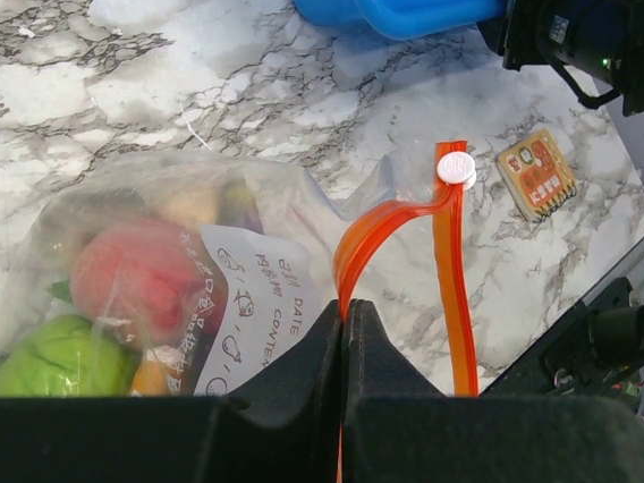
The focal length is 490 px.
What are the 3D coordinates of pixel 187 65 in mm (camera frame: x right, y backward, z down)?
(-100, -384, -133)

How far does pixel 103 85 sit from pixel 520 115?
438 mm

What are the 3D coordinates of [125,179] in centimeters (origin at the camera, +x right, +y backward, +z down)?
(-12.6, -33.2, -4.0)

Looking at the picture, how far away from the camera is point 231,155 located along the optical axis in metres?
0.381

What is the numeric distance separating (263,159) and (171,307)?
0.163m

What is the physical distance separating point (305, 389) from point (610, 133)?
71.5 centimetres

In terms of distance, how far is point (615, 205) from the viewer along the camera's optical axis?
60.8cm

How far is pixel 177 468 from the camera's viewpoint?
3.2 cm

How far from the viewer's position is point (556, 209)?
0.540 metres

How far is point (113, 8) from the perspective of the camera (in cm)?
36.9

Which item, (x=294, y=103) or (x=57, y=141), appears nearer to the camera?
(x=57, y=141)

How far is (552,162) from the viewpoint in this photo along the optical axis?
549 mm

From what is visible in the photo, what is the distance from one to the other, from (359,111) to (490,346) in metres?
0.252

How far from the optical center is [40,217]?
315mm

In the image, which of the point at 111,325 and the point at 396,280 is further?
the point at 396,280

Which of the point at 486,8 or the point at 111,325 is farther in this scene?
the point at 486,8

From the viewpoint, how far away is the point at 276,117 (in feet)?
1.338

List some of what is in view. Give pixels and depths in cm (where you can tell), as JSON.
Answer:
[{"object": "green lime", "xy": [57, 358], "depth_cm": 26.3}, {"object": "orange-red zipper", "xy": [450, 268]}]
